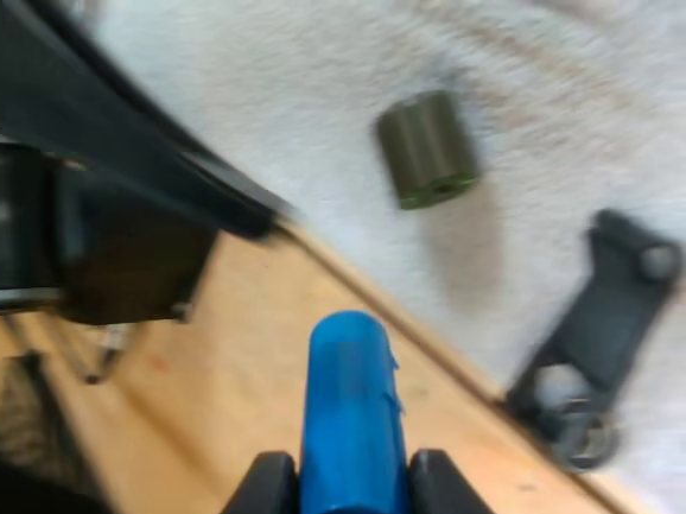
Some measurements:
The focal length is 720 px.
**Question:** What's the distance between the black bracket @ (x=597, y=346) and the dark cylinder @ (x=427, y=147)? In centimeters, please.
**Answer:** 10.9 centimeters.

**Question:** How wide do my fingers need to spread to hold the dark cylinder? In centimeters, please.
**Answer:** 3.8 centimeters.

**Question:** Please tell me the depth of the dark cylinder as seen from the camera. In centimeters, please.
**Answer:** 31.5 centimeters.

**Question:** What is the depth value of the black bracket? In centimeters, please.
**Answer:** 28.7 centimeters.

